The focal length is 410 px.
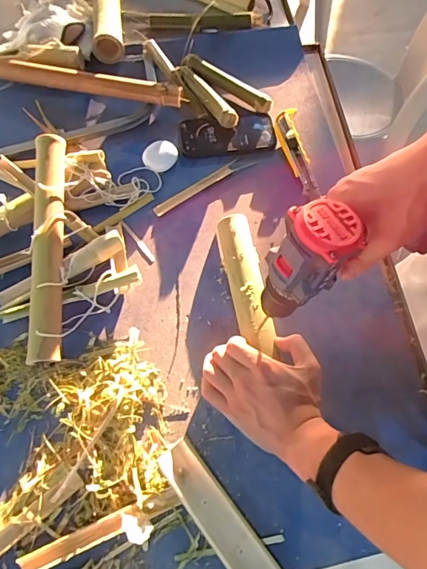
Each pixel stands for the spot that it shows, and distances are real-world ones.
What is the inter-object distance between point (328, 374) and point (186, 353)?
17.5cm

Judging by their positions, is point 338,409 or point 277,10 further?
point 277,10

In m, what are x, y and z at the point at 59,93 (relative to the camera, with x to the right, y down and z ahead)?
(-0.268, -0.332, 0.704)

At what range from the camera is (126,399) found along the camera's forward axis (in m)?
0.46

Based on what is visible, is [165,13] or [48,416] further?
[165,13]

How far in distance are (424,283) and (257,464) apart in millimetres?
323

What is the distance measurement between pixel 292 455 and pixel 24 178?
0.49 m

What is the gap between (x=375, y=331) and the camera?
1.678 feet

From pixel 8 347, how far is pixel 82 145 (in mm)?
341

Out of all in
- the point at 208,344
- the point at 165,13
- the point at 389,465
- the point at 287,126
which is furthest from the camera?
the point at 165,13

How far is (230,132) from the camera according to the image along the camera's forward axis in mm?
654

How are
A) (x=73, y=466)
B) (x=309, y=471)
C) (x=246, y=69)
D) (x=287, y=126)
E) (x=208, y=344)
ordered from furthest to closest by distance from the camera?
(x=246, y=69) > (x=287, y=126) > (x=208, y=344) > (x=73, y=466) > (x=309, y=471)

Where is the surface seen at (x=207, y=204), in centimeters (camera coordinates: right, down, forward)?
(-0.9, -11.8, 60.3)

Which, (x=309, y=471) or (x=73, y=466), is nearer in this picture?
(x=309, y=471)

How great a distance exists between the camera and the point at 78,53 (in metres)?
0.69

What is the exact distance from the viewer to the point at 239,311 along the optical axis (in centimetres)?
50.5

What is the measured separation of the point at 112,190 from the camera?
598mm

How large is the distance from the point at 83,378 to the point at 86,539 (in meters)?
0.17

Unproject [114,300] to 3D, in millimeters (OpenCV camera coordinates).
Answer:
(-129, 21, 528)

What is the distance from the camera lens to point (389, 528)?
27.7 cm

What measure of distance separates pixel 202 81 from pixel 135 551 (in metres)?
0.68

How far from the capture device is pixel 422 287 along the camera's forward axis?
21.64 inches

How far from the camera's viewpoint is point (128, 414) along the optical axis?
455 millimetres
